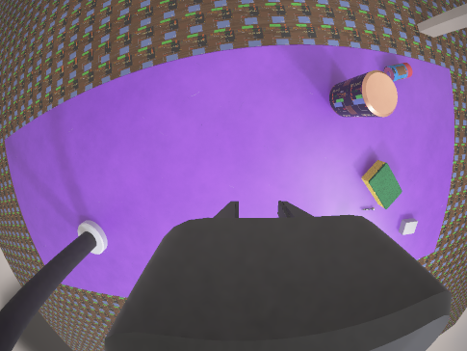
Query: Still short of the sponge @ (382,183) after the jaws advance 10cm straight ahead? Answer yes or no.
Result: yes
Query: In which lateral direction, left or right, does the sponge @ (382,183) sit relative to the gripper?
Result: right
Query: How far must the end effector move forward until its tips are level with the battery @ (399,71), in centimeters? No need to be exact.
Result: approx. 18cm
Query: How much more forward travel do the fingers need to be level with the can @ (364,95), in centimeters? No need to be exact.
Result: approx. 10cm
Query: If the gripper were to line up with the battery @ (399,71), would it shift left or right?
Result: right
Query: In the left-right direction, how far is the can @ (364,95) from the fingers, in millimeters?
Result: 149mm to the right
